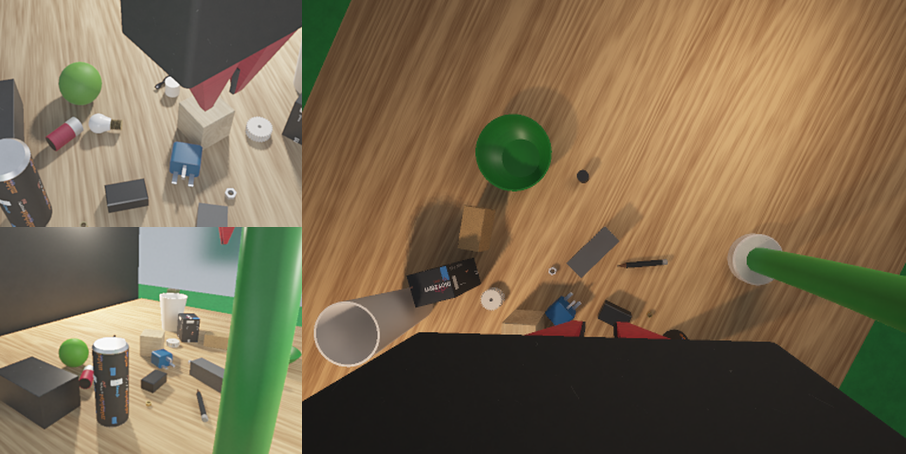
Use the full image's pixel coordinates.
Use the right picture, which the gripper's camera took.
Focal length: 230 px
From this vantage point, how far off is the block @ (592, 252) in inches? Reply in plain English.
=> Its depth is about 15.1 inches.
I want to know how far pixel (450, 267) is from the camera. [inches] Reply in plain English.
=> Looks like 13.8 inches.
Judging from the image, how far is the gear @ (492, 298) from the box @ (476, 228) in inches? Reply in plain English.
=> I get 5.0 inches.
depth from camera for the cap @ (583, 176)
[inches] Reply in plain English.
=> It's roughly 15.5 inches from the lens.
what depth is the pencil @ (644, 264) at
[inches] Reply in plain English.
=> Depth: 16.0 inches.
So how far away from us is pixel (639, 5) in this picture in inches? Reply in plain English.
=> Around 15.9 inches.
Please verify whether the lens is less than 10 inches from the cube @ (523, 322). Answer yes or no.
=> no
